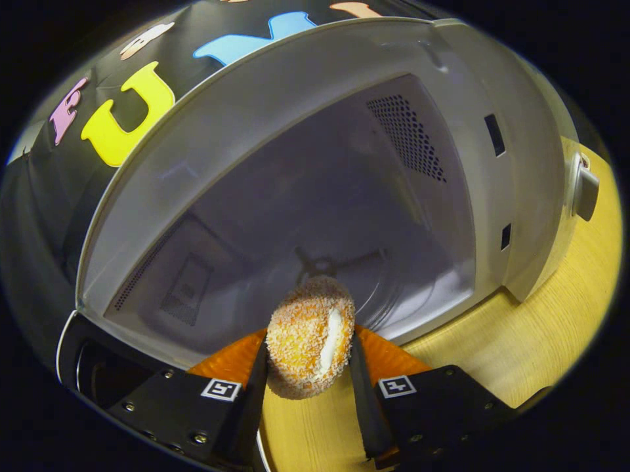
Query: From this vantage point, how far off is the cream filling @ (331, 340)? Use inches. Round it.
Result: roughly 4 inches
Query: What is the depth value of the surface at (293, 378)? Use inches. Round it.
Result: roughly 4 inches
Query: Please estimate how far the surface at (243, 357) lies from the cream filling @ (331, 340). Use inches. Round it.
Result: roughly 2 inches
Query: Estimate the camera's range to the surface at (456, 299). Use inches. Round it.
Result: roughly 5 inches
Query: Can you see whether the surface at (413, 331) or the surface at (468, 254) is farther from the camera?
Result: the surface at (413, 331)
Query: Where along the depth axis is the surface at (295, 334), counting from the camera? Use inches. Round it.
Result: roughly 4 inches
